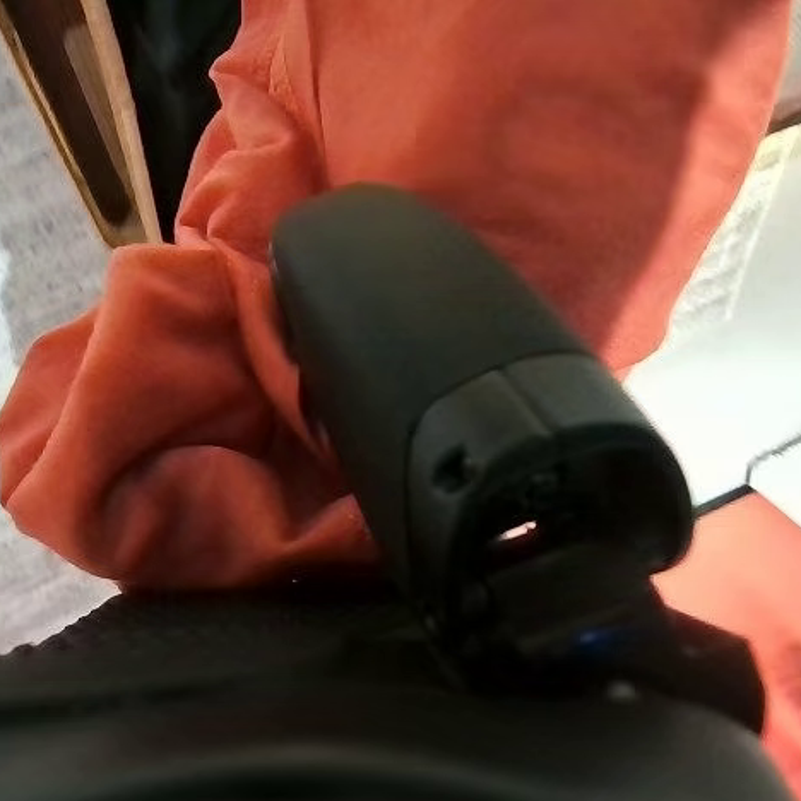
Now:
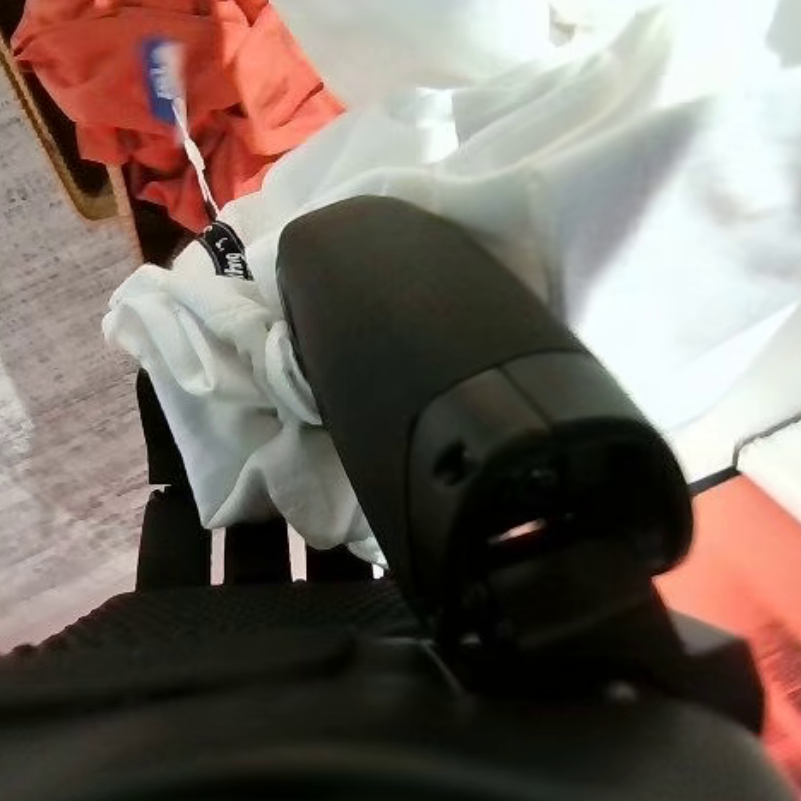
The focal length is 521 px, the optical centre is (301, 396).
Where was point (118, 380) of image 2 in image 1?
hidden
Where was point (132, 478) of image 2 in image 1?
hidden
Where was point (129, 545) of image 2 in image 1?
hidden
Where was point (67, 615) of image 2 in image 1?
hidden
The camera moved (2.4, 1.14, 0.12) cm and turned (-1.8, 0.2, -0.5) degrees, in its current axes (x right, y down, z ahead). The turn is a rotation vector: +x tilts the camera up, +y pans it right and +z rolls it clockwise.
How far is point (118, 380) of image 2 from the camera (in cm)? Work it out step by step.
In image 1: hidden, so can't triangulate
Estimated depth ≈ 76.9 cm
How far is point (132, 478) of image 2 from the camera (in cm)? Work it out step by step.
In image 1: hidden, so can't triangulate
Estimated depth ≈ 89.3 cm
